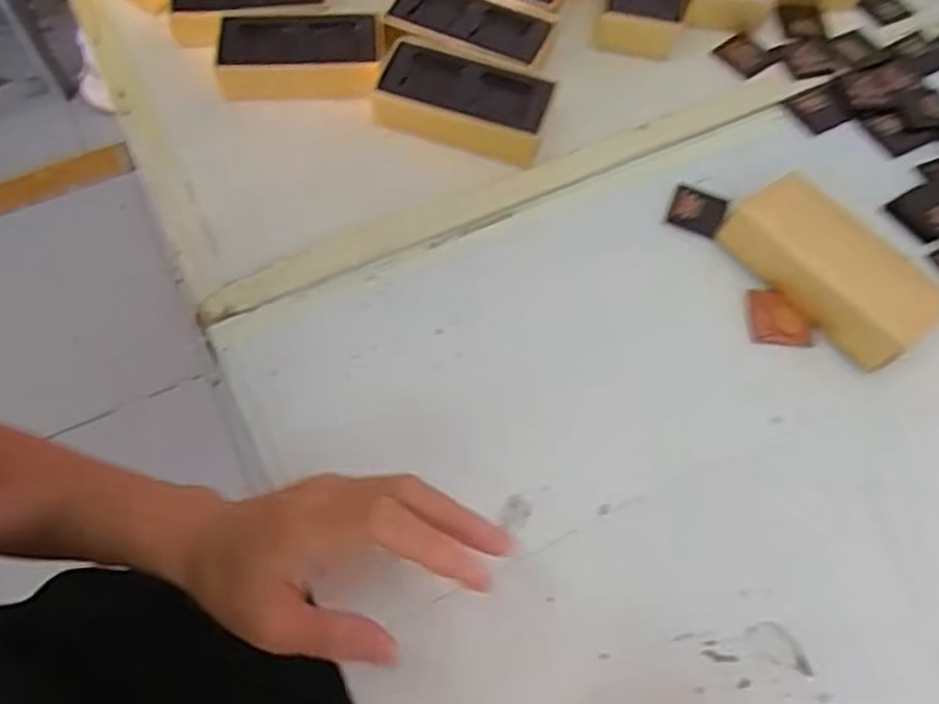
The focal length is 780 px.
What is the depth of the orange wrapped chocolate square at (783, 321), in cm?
45.1
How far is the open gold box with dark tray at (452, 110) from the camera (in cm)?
52.7
